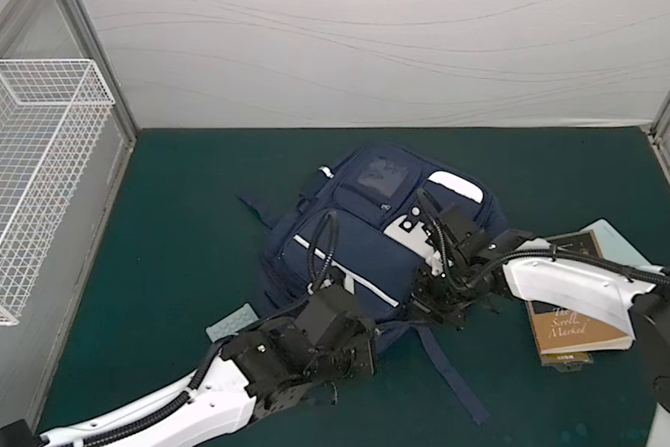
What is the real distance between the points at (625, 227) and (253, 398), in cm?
79.8
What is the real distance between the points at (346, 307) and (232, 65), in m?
0.689
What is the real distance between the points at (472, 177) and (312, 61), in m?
0.394
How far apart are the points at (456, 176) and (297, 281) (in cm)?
36.8
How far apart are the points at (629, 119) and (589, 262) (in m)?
0.800
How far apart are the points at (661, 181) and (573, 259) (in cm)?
69.4
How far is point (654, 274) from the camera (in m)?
0.531
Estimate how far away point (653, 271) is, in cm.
53.7
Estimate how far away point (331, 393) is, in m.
0.715
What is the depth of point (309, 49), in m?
1.104
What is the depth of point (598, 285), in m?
0.562
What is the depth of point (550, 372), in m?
0.891
